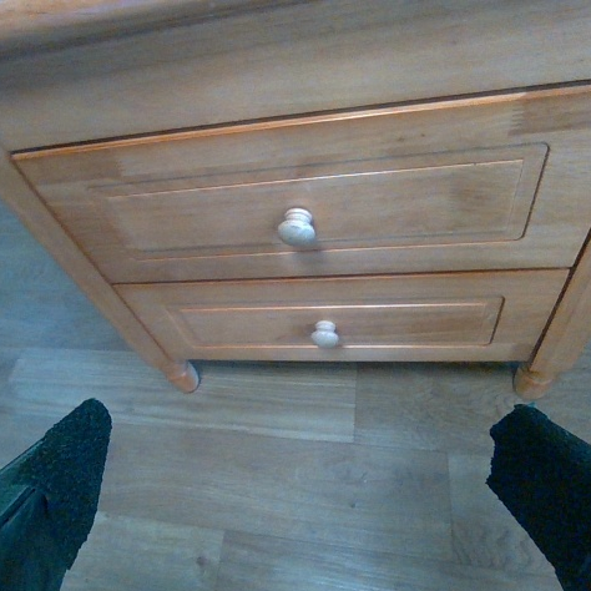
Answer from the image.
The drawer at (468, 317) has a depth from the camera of 42.3 centimeters.
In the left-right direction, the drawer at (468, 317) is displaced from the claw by 17.4 centimeters to the right.
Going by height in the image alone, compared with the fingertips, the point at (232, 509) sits lower.
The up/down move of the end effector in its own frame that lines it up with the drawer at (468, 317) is 15.1 centimeters down.
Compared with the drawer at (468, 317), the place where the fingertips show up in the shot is lower.
